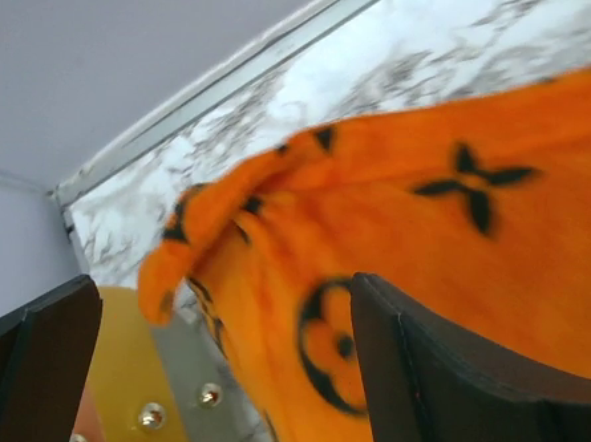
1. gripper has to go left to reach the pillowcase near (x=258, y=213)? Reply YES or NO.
NO
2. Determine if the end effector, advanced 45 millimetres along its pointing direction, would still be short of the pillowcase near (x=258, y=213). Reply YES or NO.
YES
